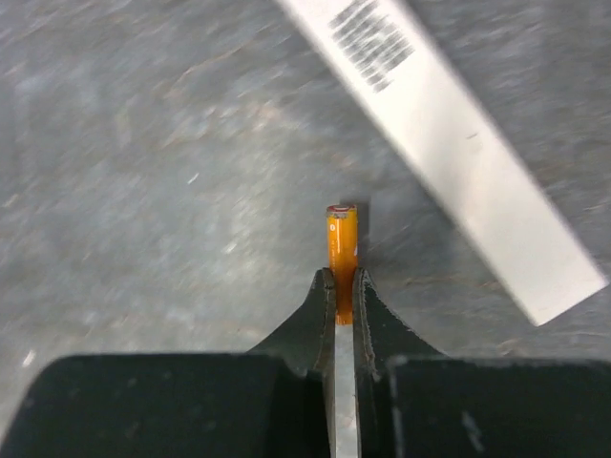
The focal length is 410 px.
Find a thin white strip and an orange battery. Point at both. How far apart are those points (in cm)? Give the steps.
Thin white strip: pixel (368, 35), depth ≈ 13.2 cm
Orange battery: pixel (342, 214), depth ≈ 13.5 cm
Difference across the image ≈ 5.8 cm
Depth difference = 13.5 − 13.2 = 0.3 cm
Total distance = √(difference across the image² + depth difference²) = √(5.8² + 0.3²) = 5.8 cm
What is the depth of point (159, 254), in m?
0.17
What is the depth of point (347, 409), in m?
0.10
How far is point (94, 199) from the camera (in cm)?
16.2
